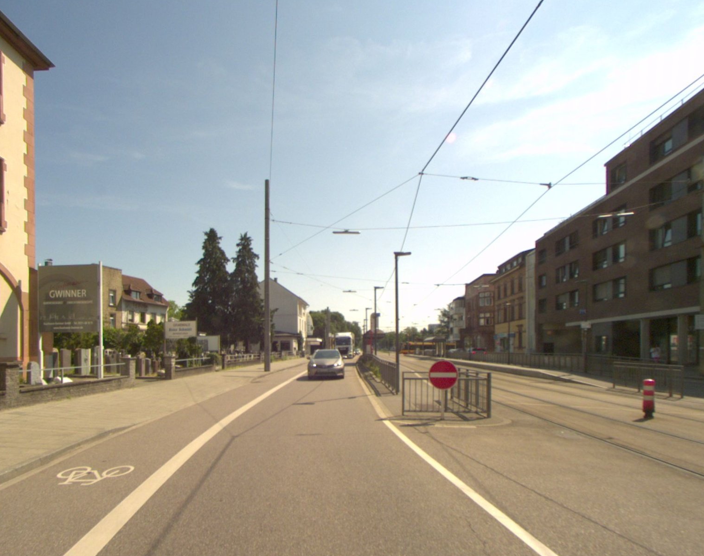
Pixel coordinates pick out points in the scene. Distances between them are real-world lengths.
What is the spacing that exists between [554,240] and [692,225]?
19799 millimetres

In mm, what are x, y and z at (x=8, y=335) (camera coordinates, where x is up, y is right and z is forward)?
(-1707, -10823, 11926)

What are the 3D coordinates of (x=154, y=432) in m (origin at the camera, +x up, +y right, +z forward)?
(-3.11, -4.04, 7.76)

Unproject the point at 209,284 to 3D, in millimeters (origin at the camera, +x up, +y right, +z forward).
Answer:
(-748, -17756, 50369)

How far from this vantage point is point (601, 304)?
4037cm

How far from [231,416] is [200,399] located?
402 centimetres

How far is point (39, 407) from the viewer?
355 inches

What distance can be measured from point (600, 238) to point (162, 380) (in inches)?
1550

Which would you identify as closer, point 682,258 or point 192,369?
point 192,369

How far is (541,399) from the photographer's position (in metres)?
13.5

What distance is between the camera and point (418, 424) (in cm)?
831

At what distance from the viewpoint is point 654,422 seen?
9.60 m

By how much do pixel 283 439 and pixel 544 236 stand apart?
52387 millimetres

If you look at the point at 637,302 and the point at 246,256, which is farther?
the point at 246,256

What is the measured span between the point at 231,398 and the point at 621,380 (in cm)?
1680

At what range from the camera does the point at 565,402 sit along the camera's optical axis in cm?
1303

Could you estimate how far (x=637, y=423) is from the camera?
30.8 ft

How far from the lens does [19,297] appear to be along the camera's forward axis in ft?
40.8

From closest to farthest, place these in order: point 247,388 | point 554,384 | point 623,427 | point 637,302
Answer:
point 623,427 < point 247,388 < point 554,384 < point 637,302

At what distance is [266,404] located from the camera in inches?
463

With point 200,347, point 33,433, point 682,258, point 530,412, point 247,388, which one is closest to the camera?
point 33,433

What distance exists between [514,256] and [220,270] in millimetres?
40627

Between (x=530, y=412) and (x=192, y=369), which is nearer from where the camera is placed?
(x=530, y=412)
